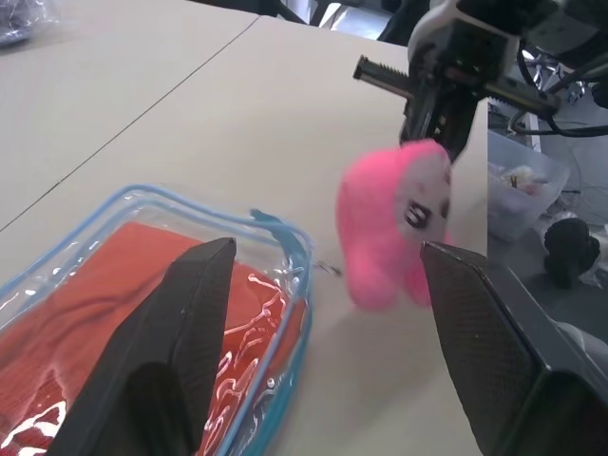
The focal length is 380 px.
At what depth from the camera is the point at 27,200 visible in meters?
0.32

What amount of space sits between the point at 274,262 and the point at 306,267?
0.96 inches

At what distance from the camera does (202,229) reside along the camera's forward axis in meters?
0.30

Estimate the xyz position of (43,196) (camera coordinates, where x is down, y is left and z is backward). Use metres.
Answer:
(-0.030, 0.233, -0.330)

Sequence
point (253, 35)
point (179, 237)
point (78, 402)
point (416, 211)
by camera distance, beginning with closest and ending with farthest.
point (78, 402), point (416, 211), point (179, 237), point (253, 35)

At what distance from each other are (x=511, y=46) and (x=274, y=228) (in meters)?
0.20

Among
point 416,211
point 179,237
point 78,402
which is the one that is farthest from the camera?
point 179,237

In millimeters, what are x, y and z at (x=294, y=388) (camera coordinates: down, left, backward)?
(93, 6, -217)

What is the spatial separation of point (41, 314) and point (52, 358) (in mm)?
38

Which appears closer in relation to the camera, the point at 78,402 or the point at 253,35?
the point at 78,402

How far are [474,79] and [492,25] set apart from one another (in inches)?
1.20

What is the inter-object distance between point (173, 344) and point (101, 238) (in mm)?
271

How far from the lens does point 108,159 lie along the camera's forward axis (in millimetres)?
367

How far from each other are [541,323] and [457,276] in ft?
0.07

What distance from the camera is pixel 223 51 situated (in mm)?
544

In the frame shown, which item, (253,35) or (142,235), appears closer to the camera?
(142,235)

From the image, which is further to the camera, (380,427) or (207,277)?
(380,427)

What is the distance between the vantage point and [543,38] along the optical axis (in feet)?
0.90

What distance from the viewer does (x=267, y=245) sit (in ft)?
0.95

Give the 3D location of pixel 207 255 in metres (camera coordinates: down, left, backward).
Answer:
(0.006, 0.022, -0.084)

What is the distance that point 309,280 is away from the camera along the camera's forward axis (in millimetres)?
270

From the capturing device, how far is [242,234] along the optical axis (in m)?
0.30

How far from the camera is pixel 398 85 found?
254 mm
